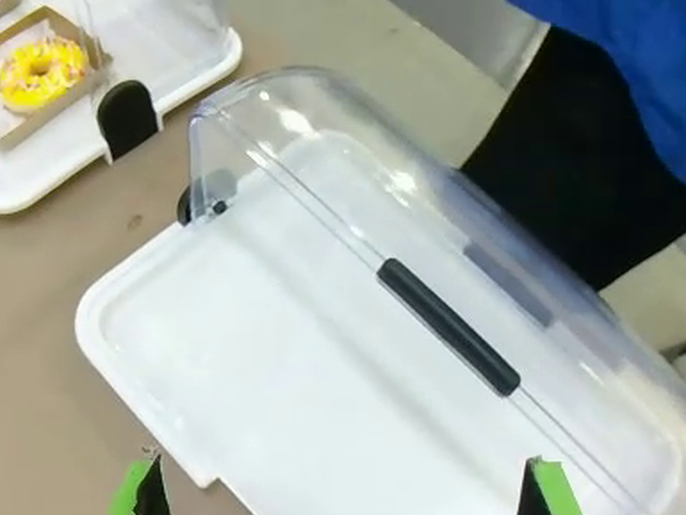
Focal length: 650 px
(1) Can you tell how far the spot at pixel (24, 455) is from the camera, in cm? Answer in JSON.
Solution: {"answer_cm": 44.2}
(2) Now determine: the spot at pixel (469, 29) or the spot at pixel (343, 392), which is farther from the camera? Answer in JSON.
Solution: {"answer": "spot at pixel (469, 29)"}
(3) Which one is more in the foreground, the spot at pixel (248, 38) or the spot at pixel (271, 387)? Answer in JSON.
Solution: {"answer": "spot at pixel (271, 387)"}
(4) How far off is the spot at pixel (255, 474) from whoever took this picture, in cm? Answer in JSON.
Solution: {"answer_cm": 45.6}
(5) What distance separates the spot at pixel (184, 503) from the camera, in cm? Answer in JSON.
Solution: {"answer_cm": 44.5}
(6) In the actual world, the spot at pixel (343, 392) is how far from the spot at pixel (271, 387), in cm? Answer in JSON.
Solution: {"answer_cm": 5.6}
